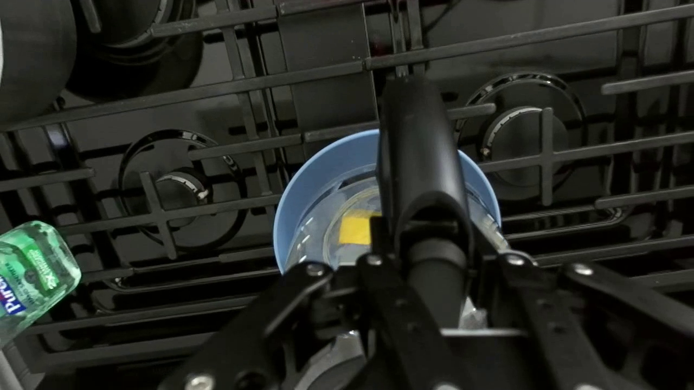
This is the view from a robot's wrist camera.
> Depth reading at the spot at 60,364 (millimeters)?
424 mm
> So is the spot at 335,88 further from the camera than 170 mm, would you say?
yes
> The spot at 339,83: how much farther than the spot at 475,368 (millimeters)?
264 mm
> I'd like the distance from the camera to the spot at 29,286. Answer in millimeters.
325 mm
